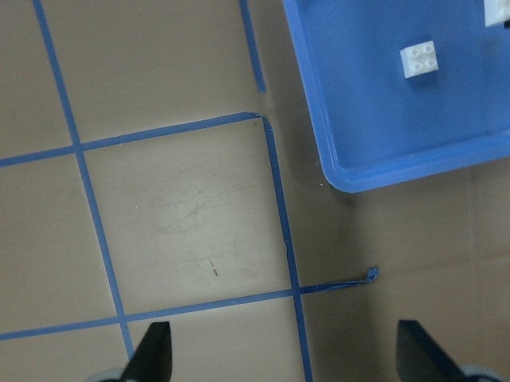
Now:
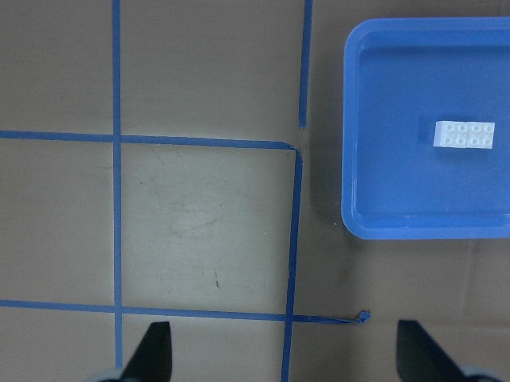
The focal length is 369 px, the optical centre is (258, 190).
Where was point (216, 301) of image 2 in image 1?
[219, 288]
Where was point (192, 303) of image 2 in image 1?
[195, 294]
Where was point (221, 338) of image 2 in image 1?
[230, 326]
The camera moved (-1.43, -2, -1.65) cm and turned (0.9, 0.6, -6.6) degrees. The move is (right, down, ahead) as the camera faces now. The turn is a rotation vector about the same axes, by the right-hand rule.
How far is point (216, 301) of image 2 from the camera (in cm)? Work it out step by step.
Match in image 1: (219, 288)
Lens distortion: small
Without the rotation = (219, 288) rotated by (-0.9, -0.6, 6.6) degrees = (204, 289)
Shift in x = 204 - 216 = -12 px
Pixels from centre = 204 - 258 = -54 px
Depth = (focal length * move right - pixels from centre * move ahead) / shift = (369 * (-1.43) - (-54) * (-1.65)) / (-12) = (-527.67 - 89.1) / (-12) = -616.77 / (-12) = 51.4 cm
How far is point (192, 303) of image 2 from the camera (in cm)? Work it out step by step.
Match in image 1: (195, 294)
Lens distortion: small
Without the rotation = (195, 294) rotated by (-0.9, -0.6, 6.6) degrees = (179, 292)
Shift in x = 179 - 192 = -13 px
Pixels from centre = 179 - 258 = -79 px
Depth = (focal length * move right - pixels from centre * move ahead) / shift = (369 * (-1.43) - (-79) * (-1.65)) / (-13) = (-527.67 - 130.35) / (-13) = -658.02 / (-13) = 50.6 cm
